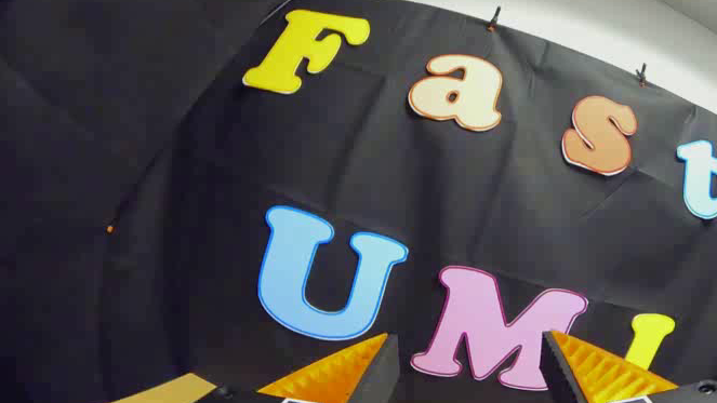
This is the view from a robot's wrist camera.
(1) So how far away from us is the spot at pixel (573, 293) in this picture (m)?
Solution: 0.553 m
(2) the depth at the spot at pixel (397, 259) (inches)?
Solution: 25.8 in
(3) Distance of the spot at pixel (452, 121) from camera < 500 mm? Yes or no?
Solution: no
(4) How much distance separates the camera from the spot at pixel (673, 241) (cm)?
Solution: 51.5 cm
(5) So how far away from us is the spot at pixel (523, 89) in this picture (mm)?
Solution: 719 mm
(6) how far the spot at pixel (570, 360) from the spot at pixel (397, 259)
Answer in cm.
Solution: 56.2 cm
